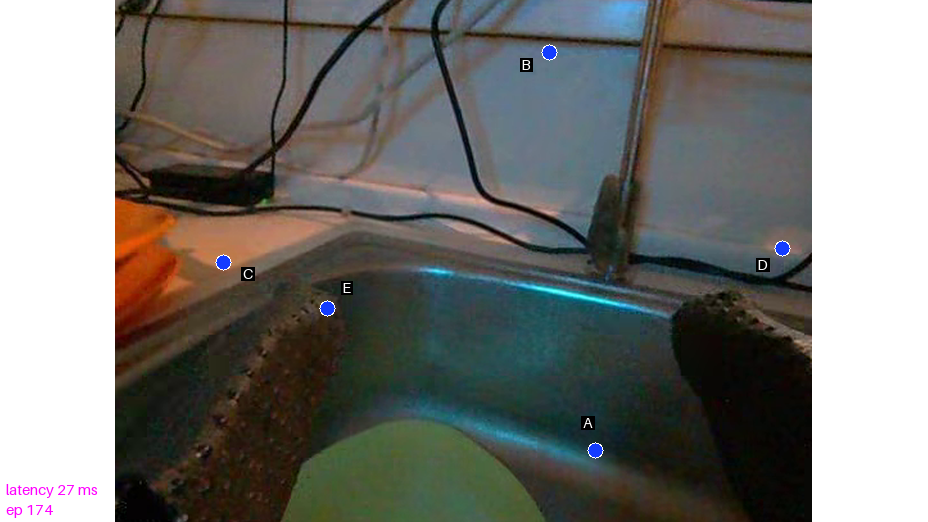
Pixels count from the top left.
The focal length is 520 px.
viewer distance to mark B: 0.46 m
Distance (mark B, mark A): 0.36 m
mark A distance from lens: 0.45 m
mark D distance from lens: 0.45 m
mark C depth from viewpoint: 0.45 m
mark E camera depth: 0.09 m
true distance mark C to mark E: 0.41 m
